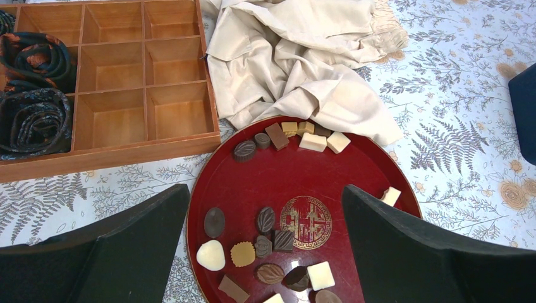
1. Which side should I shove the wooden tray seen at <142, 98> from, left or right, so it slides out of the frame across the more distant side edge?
Left.
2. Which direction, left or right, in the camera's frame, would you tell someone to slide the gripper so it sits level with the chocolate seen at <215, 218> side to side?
Left.
